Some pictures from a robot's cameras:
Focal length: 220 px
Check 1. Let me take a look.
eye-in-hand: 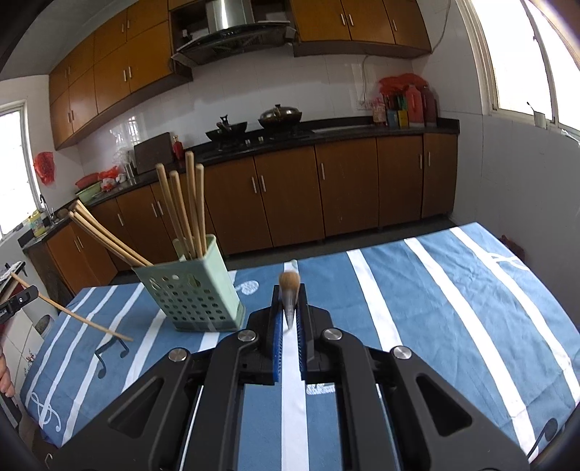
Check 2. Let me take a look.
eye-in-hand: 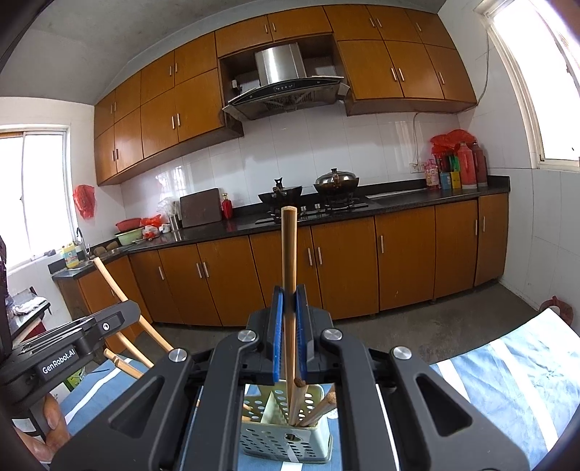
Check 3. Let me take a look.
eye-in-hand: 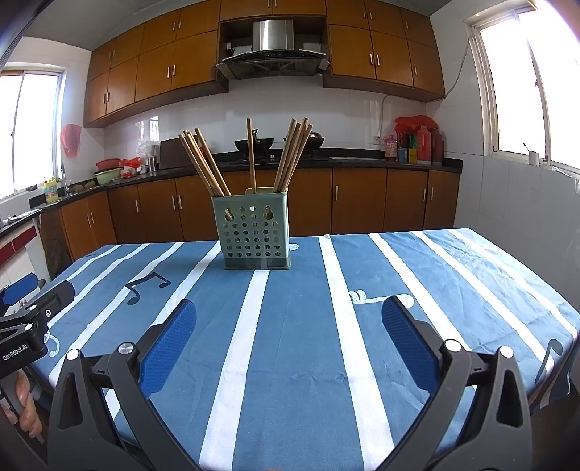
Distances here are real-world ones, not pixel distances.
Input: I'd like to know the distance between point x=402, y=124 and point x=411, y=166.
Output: around 0.61 m
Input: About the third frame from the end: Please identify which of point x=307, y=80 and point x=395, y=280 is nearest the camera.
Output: point x=395, y=280
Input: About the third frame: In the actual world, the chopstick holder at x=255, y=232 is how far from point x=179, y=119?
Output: around 2.08 m
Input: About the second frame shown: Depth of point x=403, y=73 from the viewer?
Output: around 1.14 m
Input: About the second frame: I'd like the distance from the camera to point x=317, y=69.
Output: around 1.53 m
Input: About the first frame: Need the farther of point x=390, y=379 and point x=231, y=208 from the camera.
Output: point x=231, y=208
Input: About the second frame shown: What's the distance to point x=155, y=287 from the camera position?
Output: around 1.56 m
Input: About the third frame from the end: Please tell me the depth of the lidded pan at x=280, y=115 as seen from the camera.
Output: around 1.34 m
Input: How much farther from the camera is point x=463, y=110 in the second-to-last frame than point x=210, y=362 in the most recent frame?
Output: 1.09 m
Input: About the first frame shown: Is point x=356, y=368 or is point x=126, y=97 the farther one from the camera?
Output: point x=126, y=97
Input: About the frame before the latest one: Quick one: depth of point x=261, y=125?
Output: around 1.72 m
